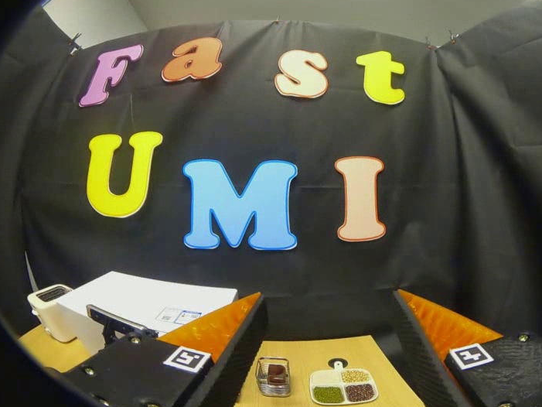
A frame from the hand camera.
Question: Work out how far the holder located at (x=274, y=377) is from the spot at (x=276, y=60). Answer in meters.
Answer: Around 1.05m.

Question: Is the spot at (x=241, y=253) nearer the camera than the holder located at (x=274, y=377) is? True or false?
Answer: False.

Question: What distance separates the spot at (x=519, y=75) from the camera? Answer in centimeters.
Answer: Around 33cm.

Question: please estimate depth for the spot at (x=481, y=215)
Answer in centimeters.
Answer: Around 53cm.

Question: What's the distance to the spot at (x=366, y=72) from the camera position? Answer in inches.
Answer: Around 29in.

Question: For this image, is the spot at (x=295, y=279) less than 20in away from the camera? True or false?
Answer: False.

